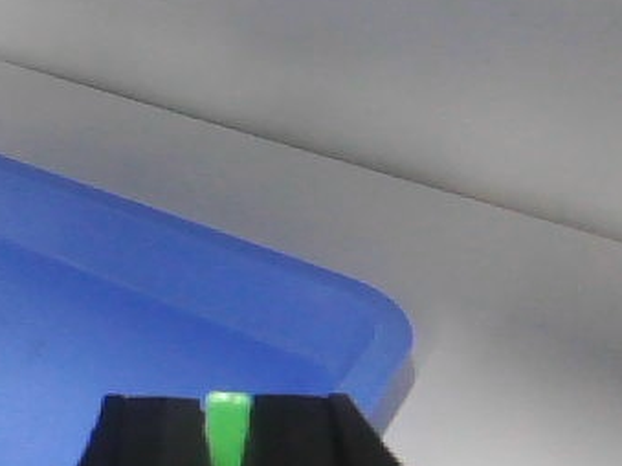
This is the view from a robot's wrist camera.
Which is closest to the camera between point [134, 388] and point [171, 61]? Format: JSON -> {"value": "point [134, 388]"}
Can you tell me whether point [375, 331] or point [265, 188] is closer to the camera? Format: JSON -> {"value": "point [375, 331]"}
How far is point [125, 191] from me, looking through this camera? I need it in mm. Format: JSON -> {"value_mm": 471}
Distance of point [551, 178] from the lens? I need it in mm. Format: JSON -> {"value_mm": 507}
